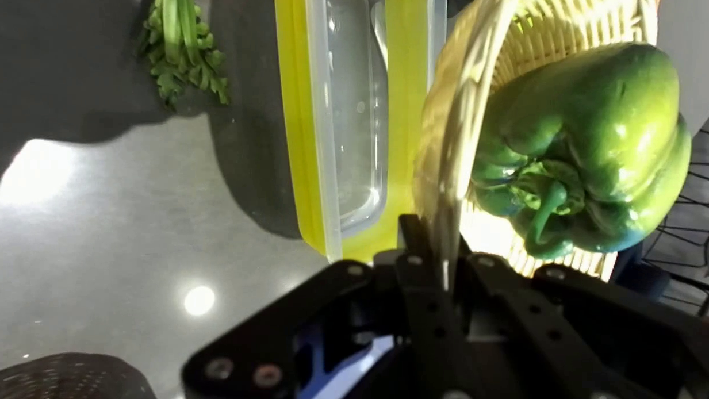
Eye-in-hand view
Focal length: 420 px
1. Tell me the distance from the camera to the surface at column 626, row 114. Measure in centimetres. Digits only.
13.6
2. Tell me the distance from the camera to the surface at column 157, row 25. Measure in centimetres. Digits only.
23.4
3. Tell me the distance from the camera to the surface at column 52, row 122. Measure in centimetres. Digits only.
23.2
4. Tell me the distance from the camera to the surface at column 12, row 217. Measure in centimetres. Digits only.
23.1
5. Tell me the distance from the camera to the surface at column 409, row 345. Measure in centimetres. Digits only.
8.7
6. Tell me the distance from the camera to the surface at column 503, row 369. Measure in centimetres. Digits only.
8.7
